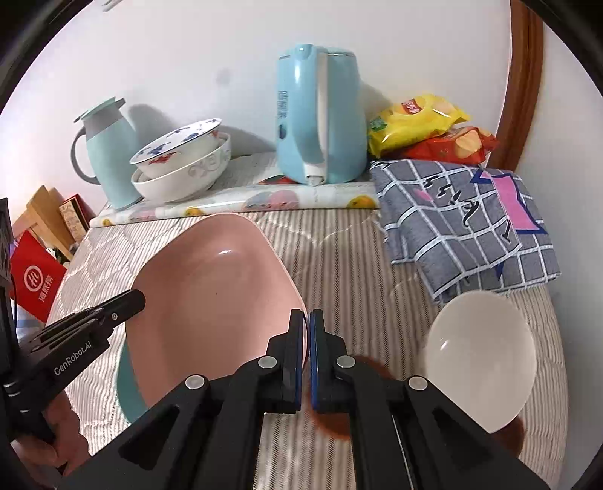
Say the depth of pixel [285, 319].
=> 144 mm
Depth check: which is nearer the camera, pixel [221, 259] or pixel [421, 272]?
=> Pixel [221, 259]
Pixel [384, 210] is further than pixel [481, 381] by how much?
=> 100 mm
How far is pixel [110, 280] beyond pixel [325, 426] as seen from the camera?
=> 138 mm
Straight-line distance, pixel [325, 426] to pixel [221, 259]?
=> 152 mm
